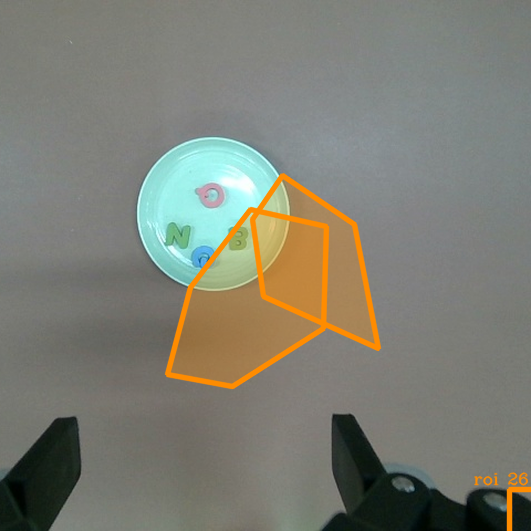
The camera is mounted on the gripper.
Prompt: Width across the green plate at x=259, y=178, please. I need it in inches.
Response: Something like 7.8 in.

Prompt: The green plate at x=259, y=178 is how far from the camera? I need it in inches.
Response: Around 22.2 in.

